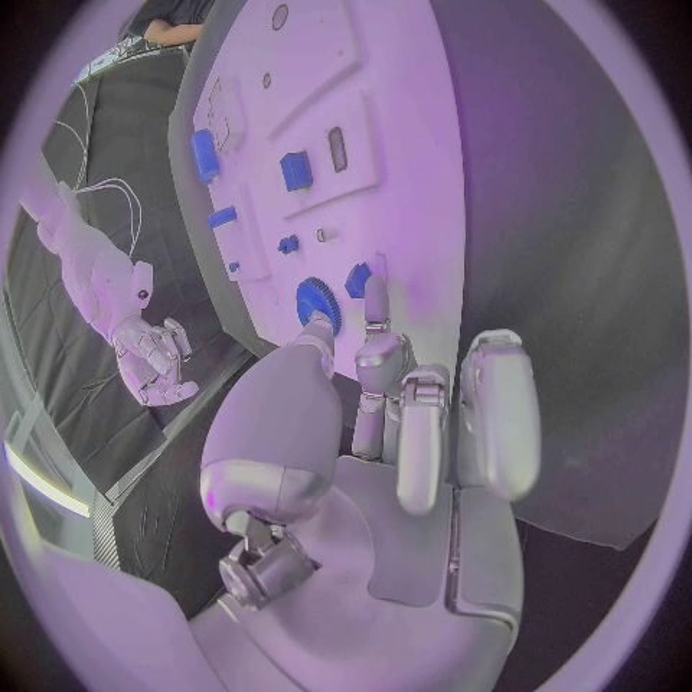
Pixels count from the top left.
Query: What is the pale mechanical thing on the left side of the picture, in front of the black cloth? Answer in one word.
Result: Arm
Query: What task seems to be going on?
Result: A robot hand is handling blue parts on a task board.
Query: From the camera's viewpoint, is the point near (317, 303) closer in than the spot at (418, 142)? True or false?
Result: false
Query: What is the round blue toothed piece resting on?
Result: The pale board
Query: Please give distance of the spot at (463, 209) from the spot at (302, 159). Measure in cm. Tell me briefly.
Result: Roughly 11.9 cm in a straight line.
